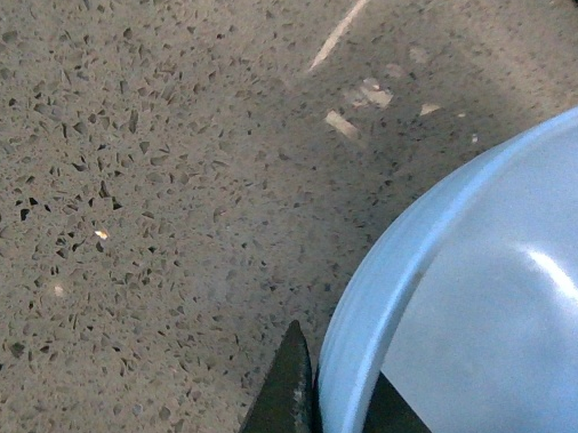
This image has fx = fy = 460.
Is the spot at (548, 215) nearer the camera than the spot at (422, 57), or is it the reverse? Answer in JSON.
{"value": "spot at (548, 215)"}
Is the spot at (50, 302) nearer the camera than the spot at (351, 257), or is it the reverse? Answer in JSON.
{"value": "spot at (50, 302)"}
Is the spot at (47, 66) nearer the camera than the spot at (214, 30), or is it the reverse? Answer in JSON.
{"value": "spot at (47, 66)"}
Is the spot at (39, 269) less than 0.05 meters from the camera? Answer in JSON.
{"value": false}
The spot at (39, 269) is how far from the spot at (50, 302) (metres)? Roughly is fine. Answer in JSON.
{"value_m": 0.01}
